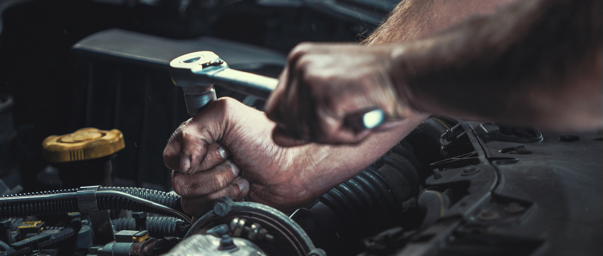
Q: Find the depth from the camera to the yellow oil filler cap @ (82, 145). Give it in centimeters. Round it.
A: 51 centimetres.
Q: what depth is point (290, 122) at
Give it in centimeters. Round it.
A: 34 centimetres.
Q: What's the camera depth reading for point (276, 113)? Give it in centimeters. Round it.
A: 34 centimetres.
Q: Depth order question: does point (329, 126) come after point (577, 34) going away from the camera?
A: Yep.
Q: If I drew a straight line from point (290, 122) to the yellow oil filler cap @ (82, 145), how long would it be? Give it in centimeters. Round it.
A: 28 centimetres.
